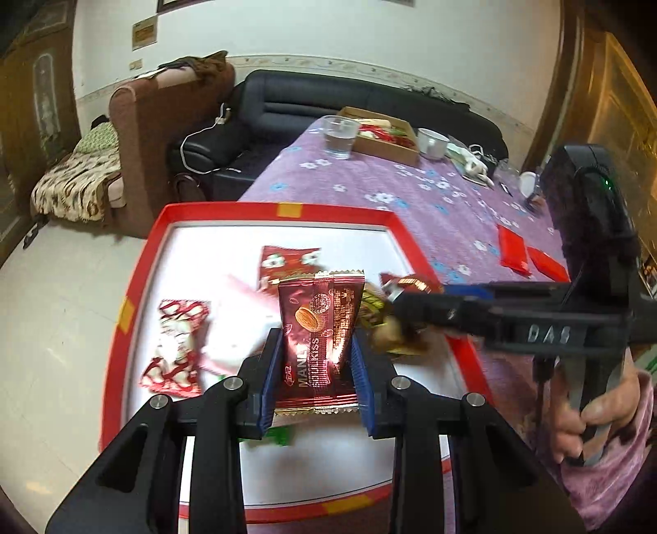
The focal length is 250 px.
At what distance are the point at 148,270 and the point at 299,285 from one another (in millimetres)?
151

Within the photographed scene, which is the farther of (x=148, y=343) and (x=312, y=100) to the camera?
(x=312, y=100)

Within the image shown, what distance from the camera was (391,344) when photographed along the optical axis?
0.543 ft

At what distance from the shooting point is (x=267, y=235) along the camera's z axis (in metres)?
0.258

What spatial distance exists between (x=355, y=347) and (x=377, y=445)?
9.4 centimetres

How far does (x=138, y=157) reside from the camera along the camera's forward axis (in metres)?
0.881

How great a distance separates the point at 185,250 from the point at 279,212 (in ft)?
0.345

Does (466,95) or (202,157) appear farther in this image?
(466,95)

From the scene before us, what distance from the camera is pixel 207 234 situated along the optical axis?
24.3 cm

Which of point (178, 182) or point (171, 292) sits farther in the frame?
point (178, 182)

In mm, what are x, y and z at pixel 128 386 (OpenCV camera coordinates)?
(-127, 79, 123)

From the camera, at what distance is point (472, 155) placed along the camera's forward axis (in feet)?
1.719

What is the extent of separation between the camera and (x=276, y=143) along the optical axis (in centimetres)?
137.6

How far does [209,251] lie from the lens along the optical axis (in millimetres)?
227

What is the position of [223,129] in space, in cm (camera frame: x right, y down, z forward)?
(-51.3, -77.5, 118.4)

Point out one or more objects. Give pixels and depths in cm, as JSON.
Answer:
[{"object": "maroon almond snack packet", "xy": [318, 345], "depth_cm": 11.0}, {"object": "plastic cup", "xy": [340, 136], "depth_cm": 42.4}, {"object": "purple flowered tablecloth", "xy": [411, 193], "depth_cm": 39.1}, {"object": "red-rimmed white tray", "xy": [288, 212], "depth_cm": 26.4}, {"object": "white mug", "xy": [431, 142], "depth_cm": 50.6}]

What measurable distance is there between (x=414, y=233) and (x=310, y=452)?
281 millimetres

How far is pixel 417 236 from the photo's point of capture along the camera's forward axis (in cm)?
31.2
